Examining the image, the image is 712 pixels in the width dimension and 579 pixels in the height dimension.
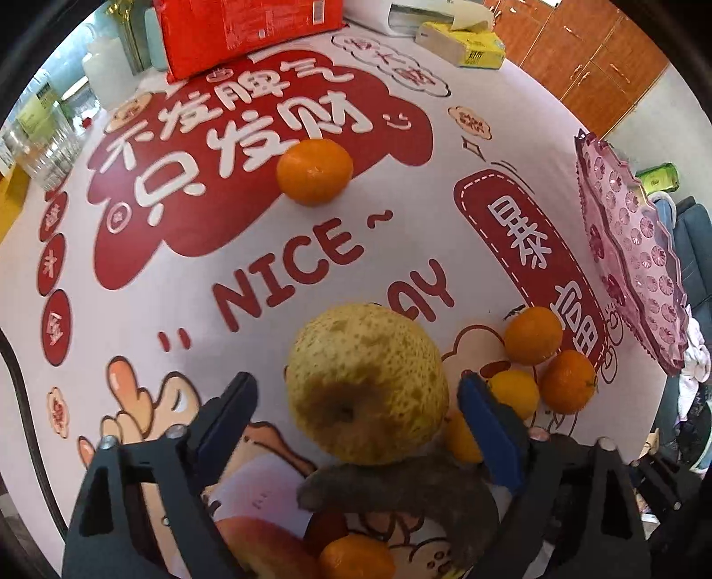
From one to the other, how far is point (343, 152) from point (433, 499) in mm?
198

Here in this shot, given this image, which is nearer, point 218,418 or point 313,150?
point 218,418

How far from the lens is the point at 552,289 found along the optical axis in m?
0.18

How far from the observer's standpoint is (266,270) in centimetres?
15.5

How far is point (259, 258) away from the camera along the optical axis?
15.6cm

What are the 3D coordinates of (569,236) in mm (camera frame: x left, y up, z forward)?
(-216, 66, 206)

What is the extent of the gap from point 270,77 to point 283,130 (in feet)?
0.37

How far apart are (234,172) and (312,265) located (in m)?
0.10

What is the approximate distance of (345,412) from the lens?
0.09 metres

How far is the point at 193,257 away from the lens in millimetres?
150

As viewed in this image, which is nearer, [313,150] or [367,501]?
[367,501]

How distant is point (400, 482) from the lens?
107 millimetres

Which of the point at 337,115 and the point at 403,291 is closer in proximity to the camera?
the point at 403,291

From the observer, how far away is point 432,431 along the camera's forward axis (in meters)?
0.10

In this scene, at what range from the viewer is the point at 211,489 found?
114 millimetres

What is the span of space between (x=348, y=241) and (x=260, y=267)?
0.184 ft

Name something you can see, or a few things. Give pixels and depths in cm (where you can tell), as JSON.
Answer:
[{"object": "red packet", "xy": [240, 31]}, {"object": "yellow tissue box", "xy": [467, 45]}, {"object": "speckled yellow pear", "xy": [365, 382], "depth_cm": 8.8}]

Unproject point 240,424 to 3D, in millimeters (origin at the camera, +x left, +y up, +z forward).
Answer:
(43, -46, 90)
